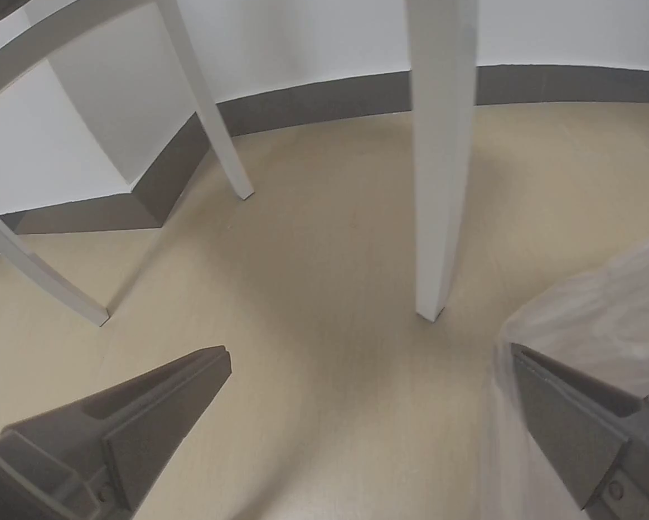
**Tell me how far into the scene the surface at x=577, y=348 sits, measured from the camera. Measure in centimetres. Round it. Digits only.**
24

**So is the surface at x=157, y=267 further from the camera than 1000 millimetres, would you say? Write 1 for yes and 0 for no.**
0

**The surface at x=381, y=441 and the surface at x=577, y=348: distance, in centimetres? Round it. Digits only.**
22

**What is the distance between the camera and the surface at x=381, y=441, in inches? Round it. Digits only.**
10

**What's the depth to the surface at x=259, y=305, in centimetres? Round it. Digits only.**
38

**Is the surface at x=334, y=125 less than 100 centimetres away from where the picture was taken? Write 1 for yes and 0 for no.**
1

